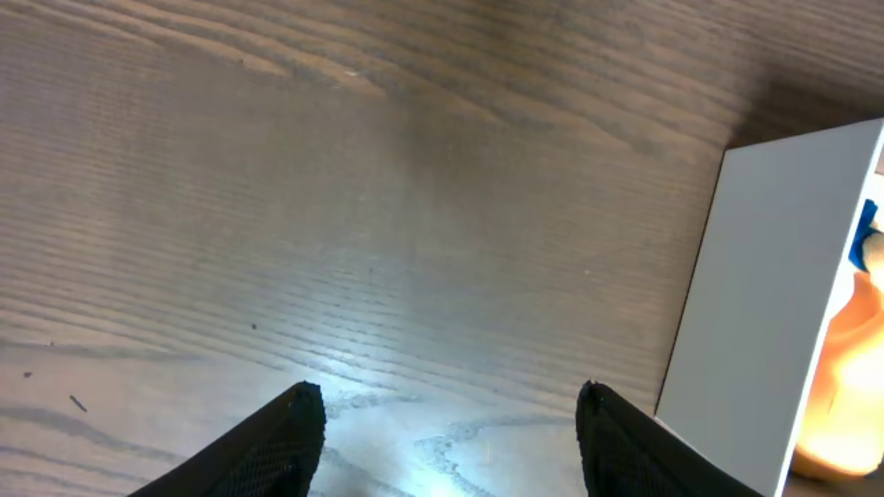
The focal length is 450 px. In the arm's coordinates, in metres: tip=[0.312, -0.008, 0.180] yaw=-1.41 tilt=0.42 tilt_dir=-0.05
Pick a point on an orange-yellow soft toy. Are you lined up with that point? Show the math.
Orange-yellow soft toy: pixel (839, 449)
Going straight down, the gripper lands at: (415, 290)
Gap right in the image ~ 0.270 m
Gap up in the image ~ -0.098 m
Image right, in the arm's axes = (cos(yaw), sin(yaw)) = (cos(-1.41), sin(-1.41)) = (0.160, -0.987)
Image up, in the arm's axes = (-sin(yaw), cos(yaw)) = (0.987, 0.160)
Move = gap right * image right + gap up * image up = 0.270 * (0.160, -0.987) + (-0.098) * (0.987, 0.160) = (-0.054, -0.282) m
Target = tip + move = (0.312, -0.008) + (-0.054, -0.282) = (0.258, -0.290) m
Length of the move = sqrt((-0.054)**2 + (-0.282)**2) = 0.287 m
Lined up (within 0.02 m)? 0.287 >= 0.02, so no
